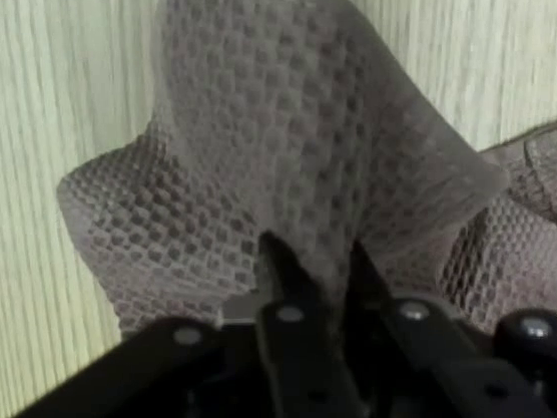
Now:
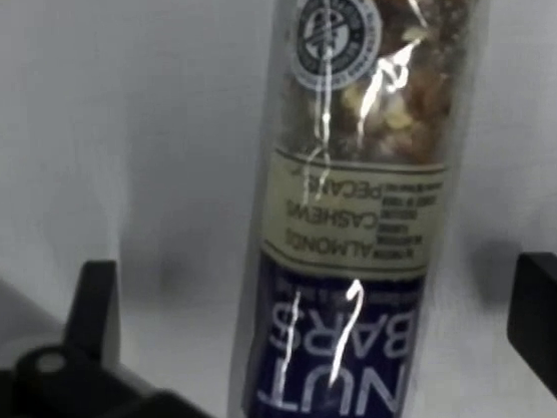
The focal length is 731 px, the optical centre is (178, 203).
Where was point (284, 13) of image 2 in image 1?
out of view
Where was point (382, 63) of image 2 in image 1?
out of view
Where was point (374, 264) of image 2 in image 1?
out of view
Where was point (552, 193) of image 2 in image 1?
out of view
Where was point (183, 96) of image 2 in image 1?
out of view
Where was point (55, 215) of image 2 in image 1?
out of view
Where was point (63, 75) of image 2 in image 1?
out of view
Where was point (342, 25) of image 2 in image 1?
out of view
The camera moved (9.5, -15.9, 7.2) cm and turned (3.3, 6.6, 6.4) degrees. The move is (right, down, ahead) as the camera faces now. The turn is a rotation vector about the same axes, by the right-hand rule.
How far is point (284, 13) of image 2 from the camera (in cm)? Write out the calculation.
Match in image 1: out of view, so can't triangulate
Depth by eye ≈ 15.1 cm
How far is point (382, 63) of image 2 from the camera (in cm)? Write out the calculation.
Match in image 1: out of view, so can't triangulate
Depth by eye ≈ 13.5 cm
